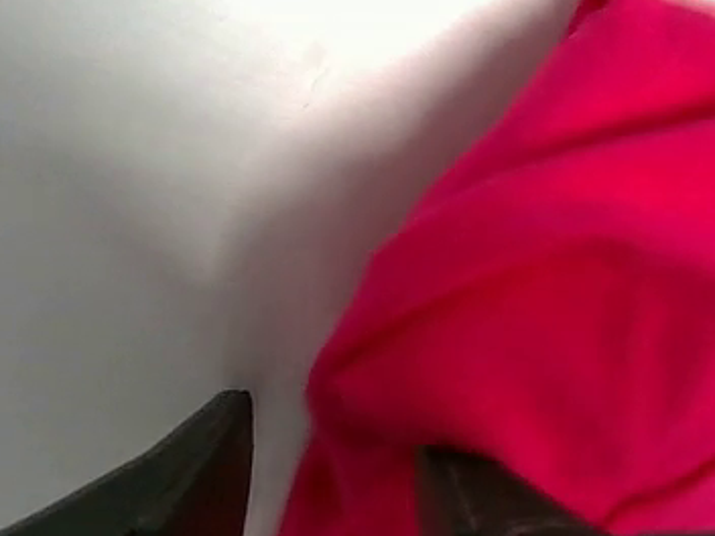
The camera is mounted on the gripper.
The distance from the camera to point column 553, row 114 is 0.128 metres.
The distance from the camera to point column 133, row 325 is 0.136 metres.
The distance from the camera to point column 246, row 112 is 0.126 metres.
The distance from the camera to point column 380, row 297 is 0.125 metres.
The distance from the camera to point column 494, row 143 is 0.129 metres.
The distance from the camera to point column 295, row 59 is 0.125 metres.
